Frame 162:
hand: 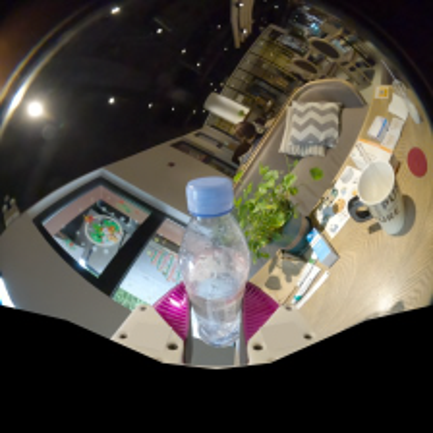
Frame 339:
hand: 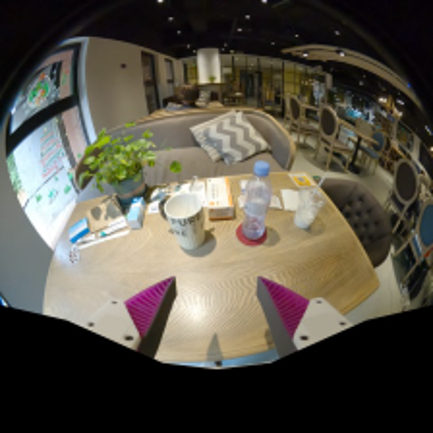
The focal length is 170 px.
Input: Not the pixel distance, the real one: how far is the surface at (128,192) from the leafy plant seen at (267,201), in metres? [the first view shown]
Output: 1.87
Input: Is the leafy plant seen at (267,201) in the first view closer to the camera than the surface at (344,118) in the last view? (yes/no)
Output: yes
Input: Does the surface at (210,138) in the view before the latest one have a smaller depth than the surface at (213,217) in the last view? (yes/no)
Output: no
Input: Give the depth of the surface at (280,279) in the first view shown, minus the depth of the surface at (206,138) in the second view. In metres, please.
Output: -0.80
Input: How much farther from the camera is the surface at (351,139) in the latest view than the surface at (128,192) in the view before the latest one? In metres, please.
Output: 0.72
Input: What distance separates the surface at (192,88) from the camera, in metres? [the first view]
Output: 3.25
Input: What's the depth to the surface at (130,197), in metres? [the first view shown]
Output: 1.76
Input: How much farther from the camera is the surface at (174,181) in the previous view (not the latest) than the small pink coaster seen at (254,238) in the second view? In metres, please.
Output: 1.92
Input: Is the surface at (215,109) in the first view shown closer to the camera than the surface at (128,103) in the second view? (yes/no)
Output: no
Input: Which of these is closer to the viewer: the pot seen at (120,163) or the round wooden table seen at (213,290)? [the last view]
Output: round wooden table
